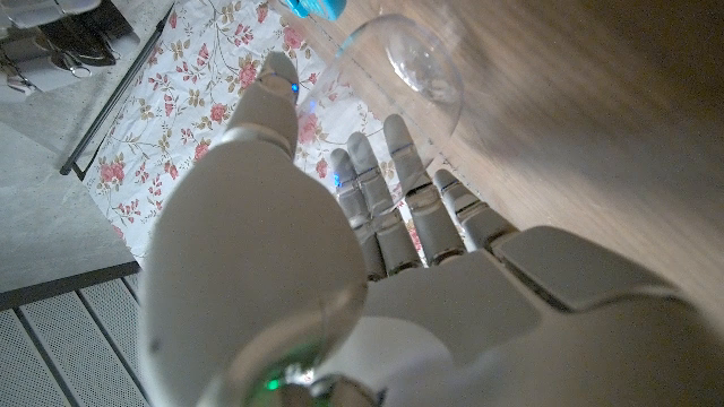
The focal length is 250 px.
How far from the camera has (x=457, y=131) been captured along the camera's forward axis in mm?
190

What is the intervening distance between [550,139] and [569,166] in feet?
0.05

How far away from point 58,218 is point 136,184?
1.838 ft

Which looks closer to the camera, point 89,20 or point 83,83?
point 89,20

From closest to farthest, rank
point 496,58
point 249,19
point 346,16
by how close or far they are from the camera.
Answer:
point 496,58, point 346,16, point 249,19

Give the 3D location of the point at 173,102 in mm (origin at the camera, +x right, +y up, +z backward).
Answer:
(-539, 292, -741)

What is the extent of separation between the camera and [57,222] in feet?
3.36

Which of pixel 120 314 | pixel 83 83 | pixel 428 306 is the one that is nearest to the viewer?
pixel 428 306

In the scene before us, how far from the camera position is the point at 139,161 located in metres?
0.79

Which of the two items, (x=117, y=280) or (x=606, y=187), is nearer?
(x=606, y=187)

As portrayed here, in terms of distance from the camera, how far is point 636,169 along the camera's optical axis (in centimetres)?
7.8

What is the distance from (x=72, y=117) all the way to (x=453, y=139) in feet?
3.82

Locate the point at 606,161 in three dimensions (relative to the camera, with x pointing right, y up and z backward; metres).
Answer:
(0.086, 0.016, -0.086)

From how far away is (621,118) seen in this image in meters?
0.07

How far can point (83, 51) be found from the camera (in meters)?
0.22

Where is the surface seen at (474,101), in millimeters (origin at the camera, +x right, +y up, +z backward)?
(62, 53, -132)

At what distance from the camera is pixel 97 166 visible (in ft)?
2.75

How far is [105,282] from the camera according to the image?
1354 millimetres

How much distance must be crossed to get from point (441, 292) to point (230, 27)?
2.799 feet

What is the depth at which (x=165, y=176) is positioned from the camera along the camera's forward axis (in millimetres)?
767

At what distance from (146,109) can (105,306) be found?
1.10 meters

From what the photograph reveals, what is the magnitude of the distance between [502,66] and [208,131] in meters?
0.80

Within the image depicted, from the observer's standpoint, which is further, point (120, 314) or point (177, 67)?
point (120, 314)
